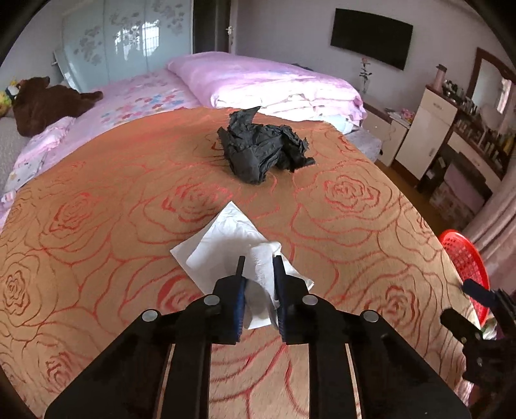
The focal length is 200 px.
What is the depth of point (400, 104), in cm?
129.1
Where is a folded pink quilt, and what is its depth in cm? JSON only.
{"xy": [271, 83], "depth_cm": 61.1}
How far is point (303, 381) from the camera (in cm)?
8.9
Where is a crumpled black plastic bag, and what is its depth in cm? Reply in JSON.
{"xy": [261, 148], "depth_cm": 16.9}
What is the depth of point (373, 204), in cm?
19.7
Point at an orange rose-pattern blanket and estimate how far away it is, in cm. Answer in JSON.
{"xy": [113, 206], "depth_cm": 16.0}
